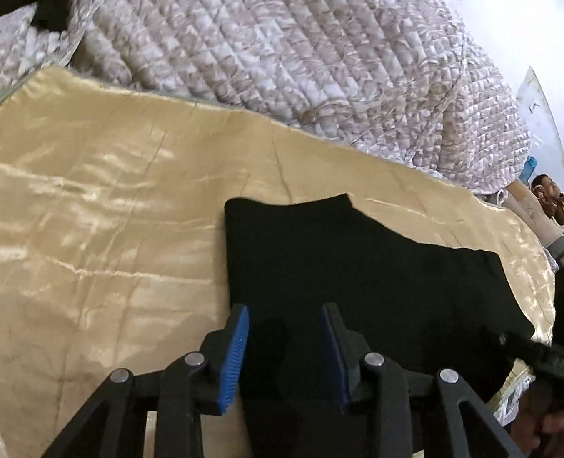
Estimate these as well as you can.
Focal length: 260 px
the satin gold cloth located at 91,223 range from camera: 15.2 centimeters
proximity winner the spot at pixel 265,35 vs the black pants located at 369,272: the black pants located at 369,272
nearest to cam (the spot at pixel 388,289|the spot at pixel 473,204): the spot at pixel 388,289
